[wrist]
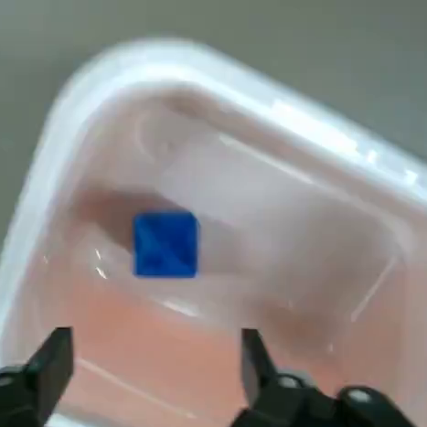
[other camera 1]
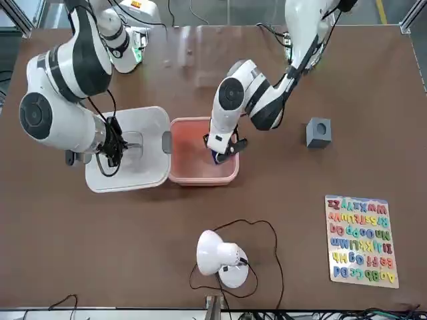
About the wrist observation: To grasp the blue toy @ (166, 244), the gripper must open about 5.7 cm.
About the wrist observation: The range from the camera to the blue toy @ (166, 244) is 30.8 cm.
